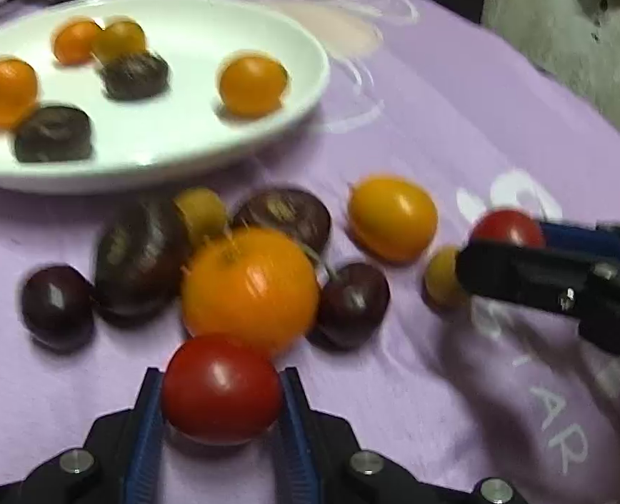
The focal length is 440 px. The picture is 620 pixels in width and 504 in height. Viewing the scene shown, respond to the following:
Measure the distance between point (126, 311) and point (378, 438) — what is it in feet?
0.308

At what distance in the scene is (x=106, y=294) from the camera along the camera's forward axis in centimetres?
13.1

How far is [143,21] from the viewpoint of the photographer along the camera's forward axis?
30.5cm

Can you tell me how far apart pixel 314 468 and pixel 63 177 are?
13.5cm

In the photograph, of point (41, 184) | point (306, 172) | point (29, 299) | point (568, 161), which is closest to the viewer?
point (29, 299)

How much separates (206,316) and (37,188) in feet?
0.311

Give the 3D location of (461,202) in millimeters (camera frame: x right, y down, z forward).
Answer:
(83, -26, 228)

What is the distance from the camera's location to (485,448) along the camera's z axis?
0.139 m

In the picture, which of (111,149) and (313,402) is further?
(111,149)

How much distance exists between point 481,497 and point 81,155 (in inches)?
7.94

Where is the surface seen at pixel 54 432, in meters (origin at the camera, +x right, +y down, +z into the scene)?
(-0.079, 0.059, 0.114)

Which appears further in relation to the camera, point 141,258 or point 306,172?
point 306,172

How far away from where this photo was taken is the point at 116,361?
5.36 inches

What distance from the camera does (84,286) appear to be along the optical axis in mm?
132

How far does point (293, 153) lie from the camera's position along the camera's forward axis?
232mm

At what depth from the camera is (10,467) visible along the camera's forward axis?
0.334 feet

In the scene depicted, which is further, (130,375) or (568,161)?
(568,161)

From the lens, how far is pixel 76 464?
0.223 ft

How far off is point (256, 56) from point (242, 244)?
5.07 inches

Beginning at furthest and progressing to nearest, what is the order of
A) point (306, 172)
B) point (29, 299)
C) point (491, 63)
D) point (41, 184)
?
point (491, 63), point (306, 172), point (41, 184), point (29, 299)

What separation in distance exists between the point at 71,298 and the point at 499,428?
0.522ft

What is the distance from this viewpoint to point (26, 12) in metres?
0.365

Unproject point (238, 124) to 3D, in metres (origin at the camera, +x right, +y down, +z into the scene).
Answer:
(-0.037, -0.069, 0.228)
